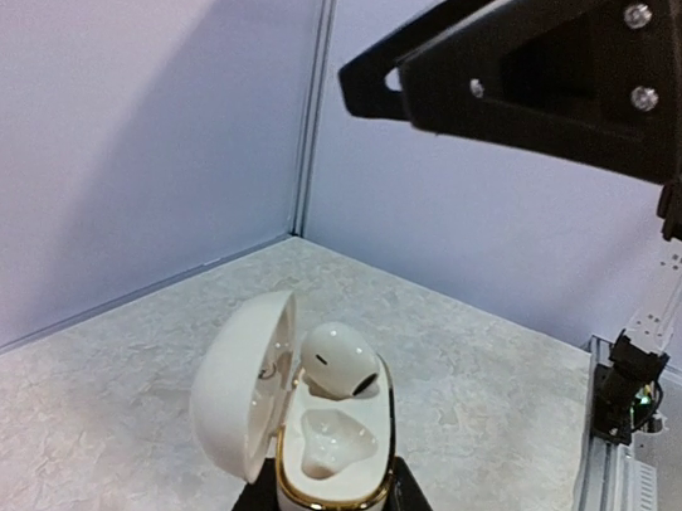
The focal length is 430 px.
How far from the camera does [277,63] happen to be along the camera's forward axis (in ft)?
2.674

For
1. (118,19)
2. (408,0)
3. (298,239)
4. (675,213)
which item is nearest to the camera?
(675,213)

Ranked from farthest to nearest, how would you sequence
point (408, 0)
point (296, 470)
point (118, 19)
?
1. point (408, 0)
2. point (118, 19)
3. point (296, 470)

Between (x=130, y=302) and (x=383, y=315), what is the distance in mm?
437

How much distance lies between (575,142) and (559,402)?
1.990 feet

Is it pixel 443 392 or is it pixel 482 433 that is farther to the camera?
pixel 443 392

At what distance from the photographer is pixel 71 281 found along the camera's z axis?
0.577 meters

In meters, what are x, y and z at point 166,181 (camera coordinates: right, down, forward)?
(-0.299, -0.127, 0.688)

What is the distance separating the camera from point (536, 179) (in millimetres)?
755

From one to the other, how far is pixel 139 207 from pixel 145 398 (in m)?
0.330

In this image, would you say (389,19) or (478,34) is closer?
(478,34)

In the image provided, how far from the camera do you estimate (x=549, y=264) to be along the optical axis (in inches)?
30.93

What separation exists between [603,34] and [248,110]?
0.787 m

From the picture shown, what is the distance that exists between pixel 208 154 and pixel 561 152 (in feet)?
2.426

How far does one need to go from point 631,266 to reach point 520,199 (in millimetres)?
261

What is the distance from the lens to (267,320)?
0.084 m

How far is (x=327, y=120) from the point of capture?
0.959 m

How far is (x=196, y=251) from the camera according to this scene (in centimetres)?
80.5

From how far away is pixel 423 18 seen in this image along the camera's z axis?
11.5 cm

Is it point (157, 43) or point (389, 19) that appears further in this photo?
point (389, 19)

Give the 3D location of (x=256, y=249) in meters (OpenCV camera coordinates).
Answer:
(-0.186, -0.012, 0.926)

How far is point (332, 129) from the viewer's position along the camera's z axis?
3.143ft

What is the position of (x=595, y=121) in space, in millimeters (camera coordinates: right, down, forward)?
(71, -37, 100)
